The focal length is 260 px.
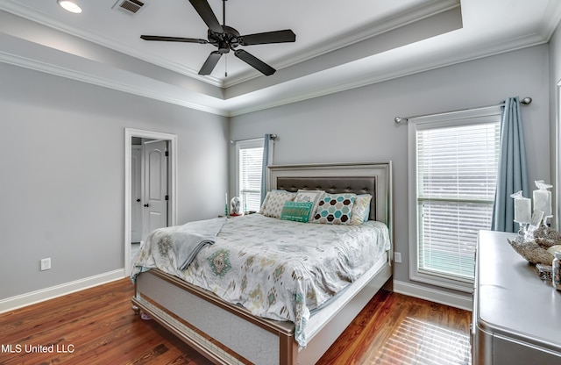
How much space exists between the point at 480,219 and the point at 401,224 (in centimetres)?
75

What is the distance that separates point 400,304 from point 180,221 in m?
3.34

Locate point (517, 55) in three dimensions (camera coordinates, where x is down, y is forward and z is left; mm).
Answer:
(-1186, 2463, -2220)

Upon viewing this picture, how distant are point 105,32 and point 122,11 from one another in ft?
1.61

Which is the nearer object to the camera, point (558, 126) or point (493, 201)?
point (558, 126)

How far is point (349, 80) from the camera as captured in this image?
134 inches

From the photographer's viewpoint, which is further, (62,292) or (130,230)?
(130,230)

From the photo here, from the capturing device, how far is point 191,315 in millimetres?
2006

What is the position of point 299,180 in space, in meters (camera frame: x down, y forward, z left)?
(-0.03, 3.88, -0.28)

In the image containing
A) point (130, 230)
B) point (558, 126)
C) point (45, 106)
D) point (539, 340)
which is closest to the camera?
point (539, 340)

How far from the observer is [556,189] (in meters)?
2.07

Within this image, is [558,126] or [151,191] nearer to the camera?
[558,126]

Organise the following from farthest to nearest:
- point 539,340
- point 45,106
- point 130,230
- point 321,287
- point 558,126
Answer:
point 130,230 → point 45,106 → point 558,126 → point 321,287 → point 539,340

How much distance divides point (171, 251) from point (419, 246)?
8.69 ft

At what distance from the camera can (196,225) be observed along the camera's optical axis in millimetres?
2625

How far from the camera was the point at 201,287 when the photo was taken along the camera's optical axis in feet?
6.36

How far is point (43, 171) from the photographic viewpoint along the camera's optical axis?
9.69 feet

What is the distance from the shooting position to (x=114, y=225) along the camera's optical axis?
11.6ft

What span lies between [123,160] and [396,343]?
3795 millimetres

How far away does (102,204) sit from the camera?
3.44 meters

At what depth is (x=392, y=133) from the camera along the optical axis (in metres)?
3.18

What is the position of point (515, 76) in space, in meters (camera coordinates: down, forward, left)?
(-0.99, 2.47, -2.21)

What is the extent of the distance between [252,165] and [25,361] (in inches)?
141
